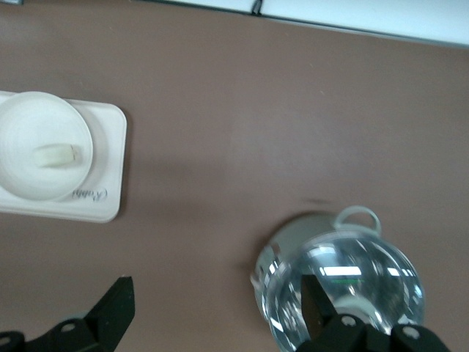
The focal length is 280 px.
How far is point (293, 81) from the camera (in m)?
0.54
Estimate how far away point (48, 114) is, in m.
0.53
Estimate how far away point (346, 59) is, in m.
0.54
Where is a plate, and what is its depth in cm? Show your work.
Location: (37, 119)
Endpoints: (46, 93), (46, 199)
Size in pixels = 199 − 93 = 106 px
Physical size ≈ 20.2 cm
Depth = focal length × physical size / size in pixels = 280 × 20.2 / 106 = 53.4 cm
